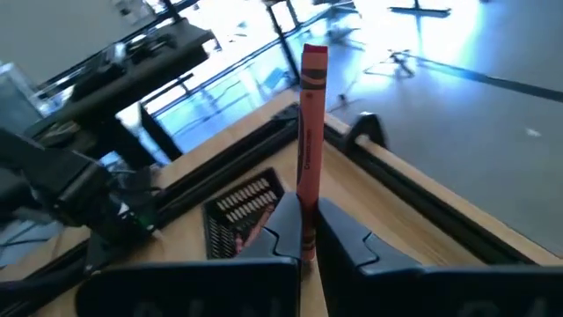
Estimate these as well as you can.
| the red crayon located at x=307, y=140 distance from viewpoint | 0.09 meters. |
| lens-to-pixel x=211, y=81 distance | 3.48 meters. |
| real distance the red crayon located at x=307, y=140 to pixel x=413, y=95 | 2.05 meters. |
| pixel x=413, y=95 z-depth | 1.91 meters. |
